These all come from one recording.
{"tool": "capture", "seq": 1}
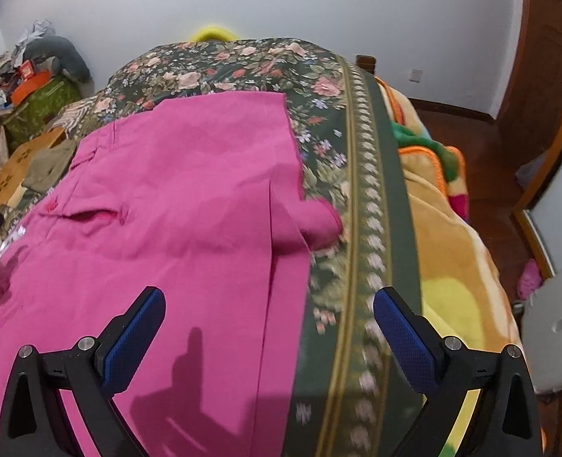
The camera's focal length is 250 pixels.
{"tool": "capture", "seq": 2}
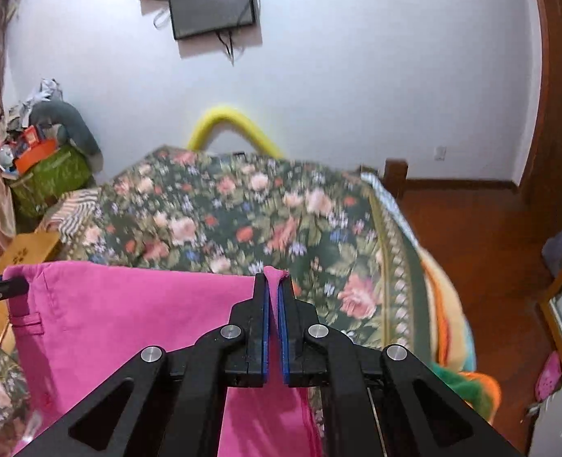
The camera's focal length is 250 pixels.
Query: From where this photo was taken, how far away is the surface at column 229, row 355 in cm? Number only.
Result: 7
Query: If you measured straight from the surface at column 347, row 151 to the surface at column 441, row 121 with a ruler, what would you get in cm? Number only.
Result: 65
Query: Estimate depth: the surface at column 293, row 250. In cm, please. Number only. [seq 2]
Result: 33
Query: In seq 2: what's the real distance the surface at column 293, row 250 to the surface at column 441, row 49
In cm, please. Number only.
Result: 144
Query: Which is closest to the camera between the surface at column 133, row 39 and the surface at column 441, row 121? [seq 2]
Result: surface at column 133, row 39
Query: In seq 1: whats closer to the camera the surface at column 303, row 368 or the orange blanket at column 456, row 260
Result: surface at column 303, row 368
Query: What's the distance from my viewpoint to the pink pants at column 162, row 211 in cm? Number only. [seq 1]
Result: 20
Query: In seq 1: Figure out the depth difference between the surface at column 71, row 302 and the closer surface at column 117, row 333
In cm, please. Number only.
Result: 7
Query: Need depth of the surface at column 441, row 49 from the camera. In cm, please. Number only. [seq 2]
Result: 90
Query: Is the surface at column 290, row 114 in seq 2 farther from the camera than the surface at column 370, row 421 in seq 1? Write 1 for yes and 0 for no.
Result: 1
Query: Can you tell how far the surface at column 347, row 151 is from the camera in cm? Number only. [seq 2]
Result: 136
